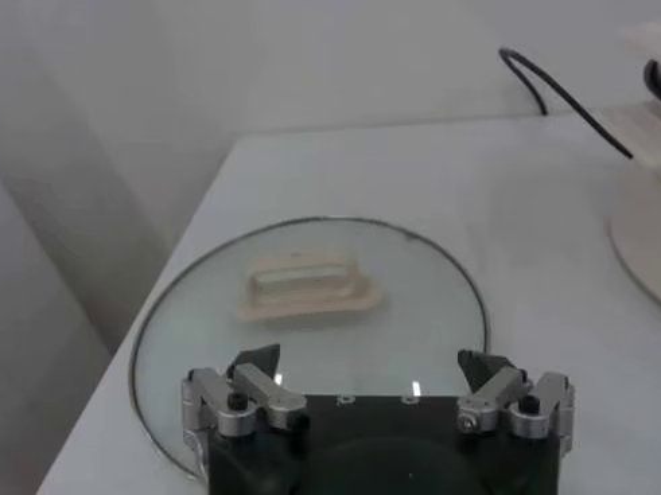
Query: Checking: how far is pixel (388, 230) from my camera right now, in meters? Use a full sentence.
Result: Pixel (388, 230) is at a depth of 0.443 m.
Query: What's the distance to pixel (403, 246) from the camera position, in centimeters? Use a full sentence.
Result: From the viewpoint of this photo, pixel (403, 246) is 42.1 cm away.
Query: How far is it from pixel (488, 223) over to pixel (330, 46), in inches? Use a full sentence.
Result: The vector from pixel (488, 223) to pixel (330, 46) has a length of 13.0 in.
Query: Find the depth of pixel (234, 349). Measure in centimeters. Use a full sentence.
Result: The camera is separated from pixel (234, 349) by 34.6 cm.
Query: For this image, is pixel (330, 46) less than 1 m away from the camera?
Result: Yes.
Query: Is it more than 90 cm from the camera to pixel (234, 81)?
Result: No.
